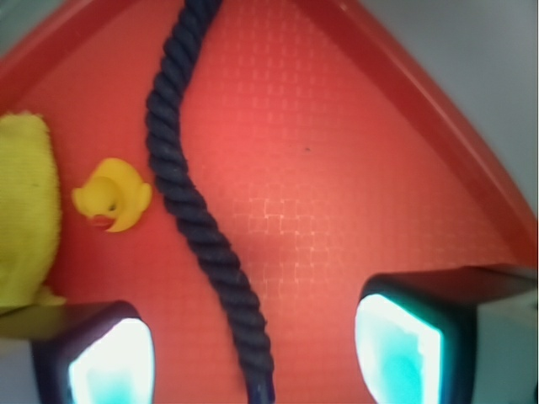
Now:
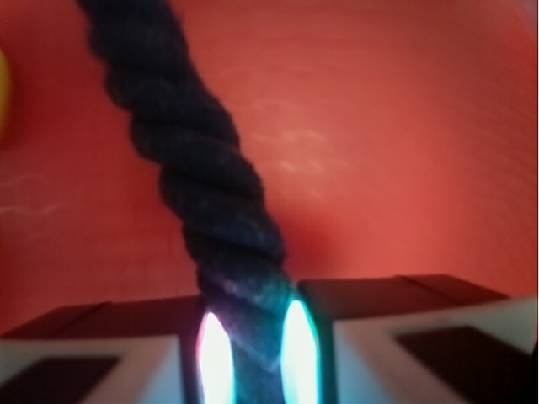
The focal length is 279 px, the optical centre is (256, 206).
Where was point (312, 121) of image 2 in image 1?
[296, 219]
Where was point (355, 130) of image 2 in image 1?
[320, 224]
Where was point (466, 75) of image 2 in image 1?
[384, 193]
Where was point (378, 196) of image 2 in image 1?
[335, 261]
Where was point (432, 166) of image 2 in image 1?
[367, 244]
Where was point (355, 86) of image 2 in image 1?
[319, 201]
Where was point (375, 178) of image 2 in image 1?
[332, 251]
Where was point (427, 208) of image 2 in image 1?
[366, 269]
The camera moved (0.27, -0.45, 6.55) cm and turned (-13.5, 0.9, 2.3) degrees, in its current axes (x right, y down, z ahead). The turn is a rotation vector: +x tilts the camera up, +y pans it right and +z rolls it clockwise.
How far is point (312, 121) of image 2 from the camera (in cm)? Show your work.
In image 1: (296, 219)
Lens distortion: small
With the camera's turn undone = (296, 219) rotated by (13.5, -0.9, -2.3) degrees = (291, 151)
Disparity in y = 151 − 121 = 30 px
Pixels from centre = 151 − 206 = -55 px
Depth = (focal length × move down − pixels from centre × move ahead) / disparity = (279 × (-0.45) − (-55) × 6.55) / 30 = (-125.55 − (-360.25)) / 30 = 234.7 / 30 = 7.8 cm
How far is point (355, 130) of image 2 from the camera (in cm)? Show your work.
In image 1: (320, 224)
Lens distortion: small
With the camera's turn undone = (320, 224) rotated by (13.5, -0.9, -2.3) degrees = (316, 155)
Disparity in x = 316 − 355 = -39 px
Pixels from centre = 316 − 256 = 60 px
Depth = (focal length × move right − pixels from centre × move ahead) / disparity = (279 × 0.27 − 60 × 6.55) / (-39) = (75.33 − 393) / (-39) = -317.67 / (-39) = 8.1 cm
